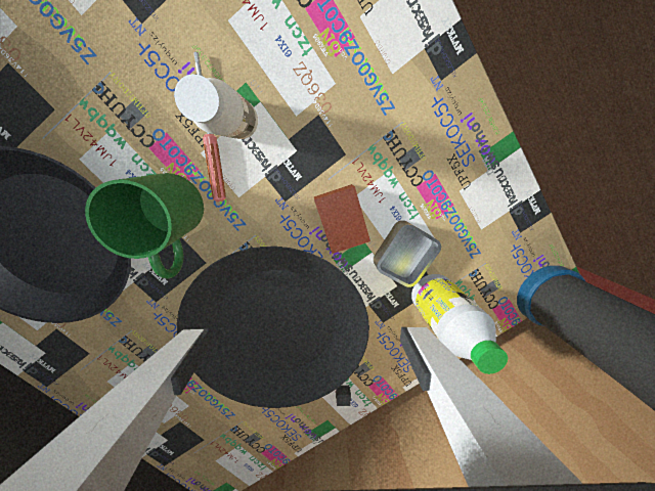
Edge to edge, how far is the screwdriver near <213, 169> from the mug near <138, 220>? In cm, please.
1.5 centimeters
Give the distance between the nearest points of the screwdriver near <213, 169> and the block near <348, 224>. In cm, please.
10.4 centimeters
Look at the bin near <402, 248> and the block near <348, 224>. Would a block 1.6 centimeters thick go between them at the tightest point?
Yes
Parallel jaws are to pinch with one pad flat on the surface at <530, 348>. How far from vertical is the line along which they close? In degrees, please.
90°
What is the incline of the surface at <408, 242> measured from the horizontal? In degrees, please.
0°
